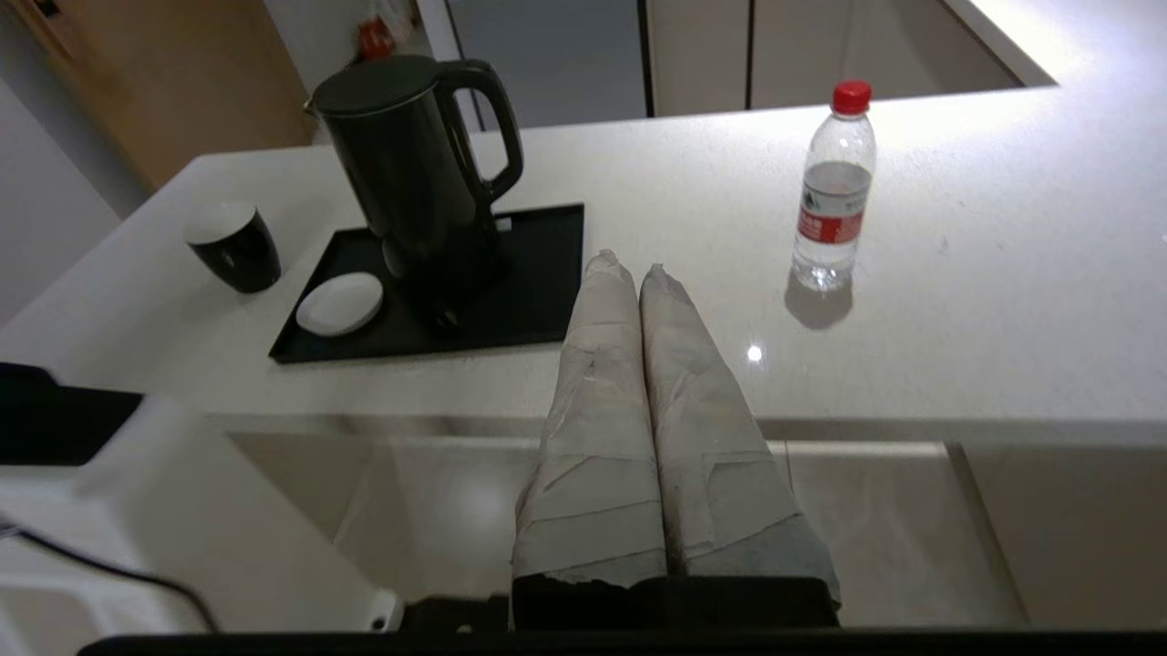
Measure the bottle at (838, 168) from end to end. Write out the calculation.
Physical size ≈ 21.7 cm
Opposite edges: (813, 289), (858, 80)
Size in the image = sqrt((858 - 813)^2 + (289 - 80)^2) = 214 px
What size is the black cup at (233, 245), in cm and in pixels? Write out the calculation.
Physical size ≈ 11.7 cm
Opposite edges: (212, 211), (260, 290)
Size in the image = sqrt((260 - 212)^2 + (290 - 211)^2) = 92 px
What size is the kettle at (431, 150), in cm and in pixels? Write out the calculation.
Physical size ≈ 26.5 cm
Opposite edges: (383, 58), (496, 276)
Size in the image = sqrt((496 - 383)^2 + (276 - 58)^2) = 246 px
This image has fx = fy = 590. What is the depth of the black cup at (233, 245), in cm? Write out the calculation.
Distance from the camera = focal length * physical size / size in the image = 590 * 11.7 / 92 = 75.0 cm
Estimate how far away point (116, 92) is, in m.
2.012
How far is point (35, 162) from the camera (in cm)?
167.6
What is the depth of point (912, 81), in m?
1.525
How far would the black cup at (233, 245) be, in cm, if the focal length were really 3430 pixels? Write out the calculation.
Distance from the camera = focal length * physical size / size in the image = 3430 * 11.7 / 92 = 436.2 cm
